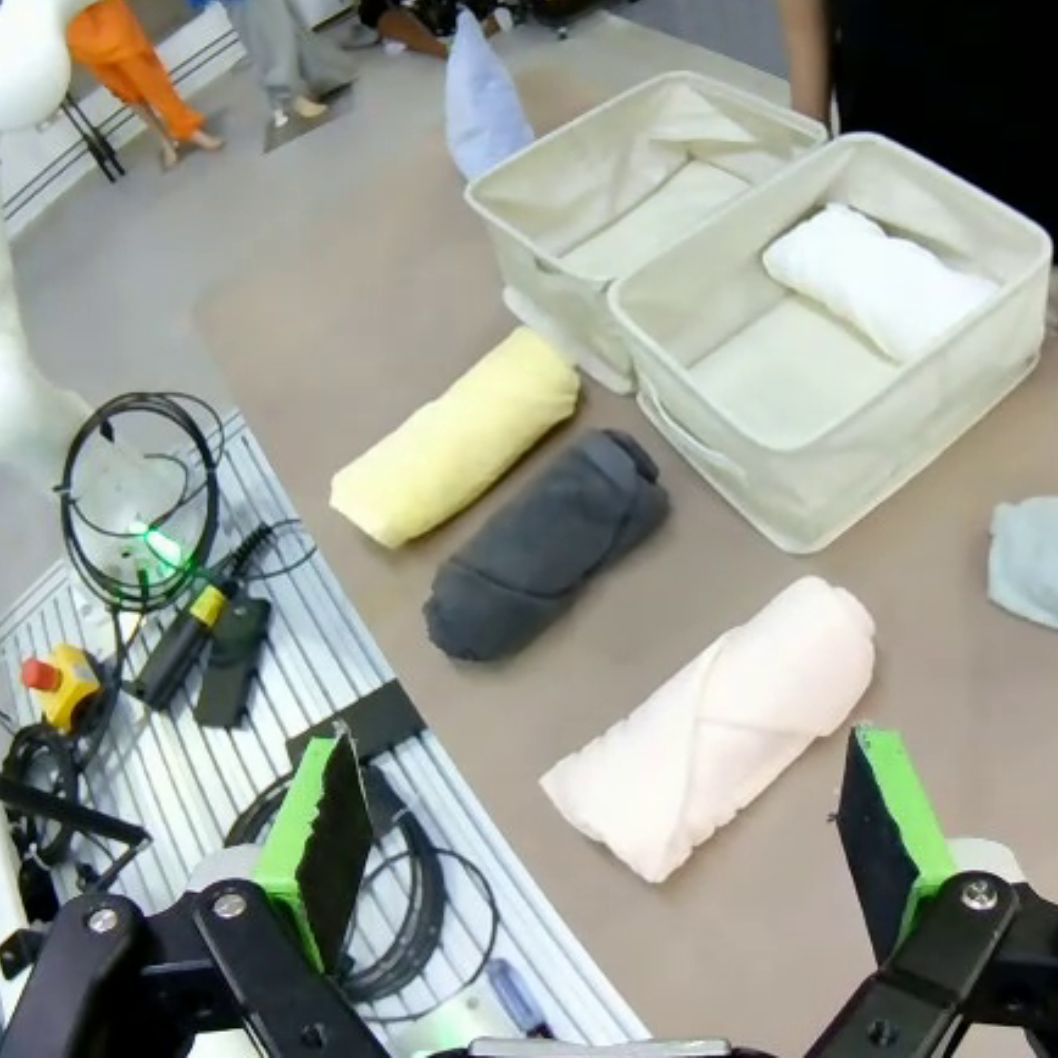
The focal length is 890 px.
> Which side edge of the image is the pink roll close to, left or right?
Right
> Which way should the gripper drift, right or left, to bump into the control box @ (201,622)?
Left
> Is it true that the pink roll is anywhere but the left half of the image?
Yes
